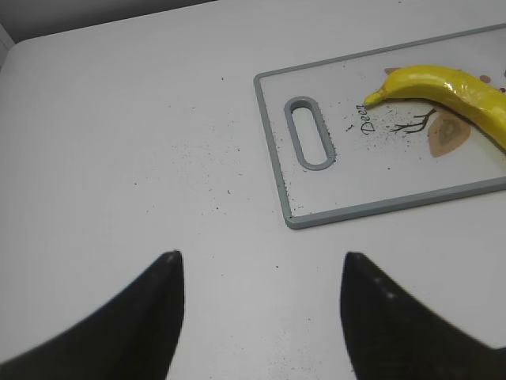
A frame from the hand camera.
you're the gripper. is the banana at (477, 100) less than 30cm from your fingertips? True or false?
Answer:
false
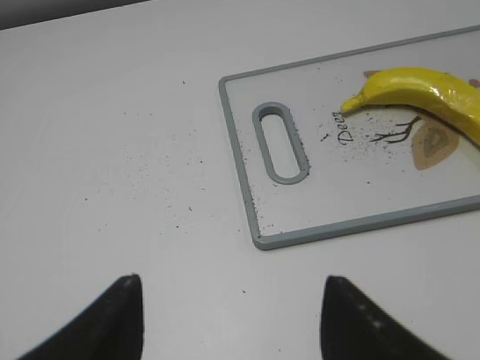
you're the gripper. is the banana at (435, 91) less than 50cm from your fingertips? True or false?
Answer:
true
